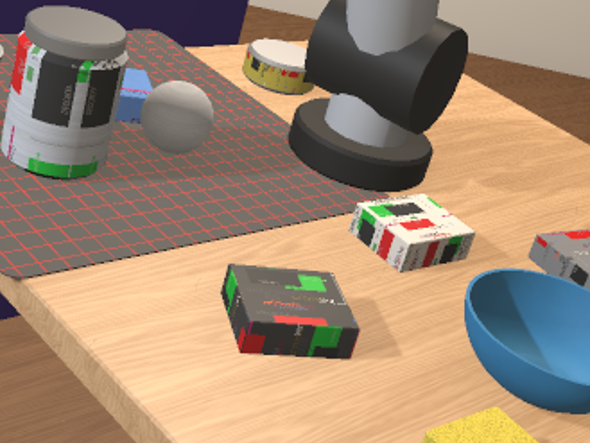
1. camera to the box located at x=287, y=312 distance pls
30.4 in
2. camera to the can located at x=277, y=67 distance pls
46.7 in
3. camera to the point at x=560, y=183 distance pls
46.7 in
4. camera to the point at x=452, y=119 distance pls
50.2 in
